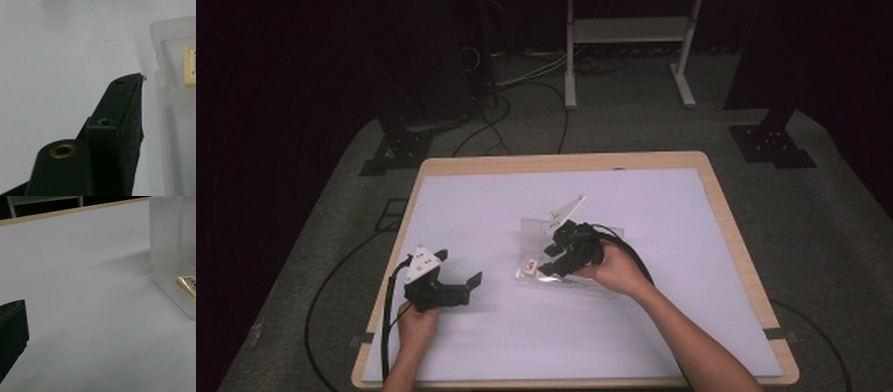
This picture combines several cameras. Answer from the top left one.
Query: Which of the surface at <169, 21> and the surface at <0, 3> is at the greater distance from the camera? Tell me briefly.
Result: The surface at <0, 3>, it's more distant.
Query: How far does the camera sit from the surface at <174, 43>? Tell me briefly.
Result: The depth is 7.1 inches.
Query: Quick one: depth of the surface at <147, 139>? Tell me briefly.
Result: Roughly 6.6 inches.
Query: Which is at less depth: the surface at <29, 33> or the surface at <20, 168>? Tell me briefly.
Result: That's the surface at <20, 168>.
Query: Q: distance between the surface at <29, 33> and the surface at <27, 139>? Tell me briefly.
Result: 2.7 inches or so.
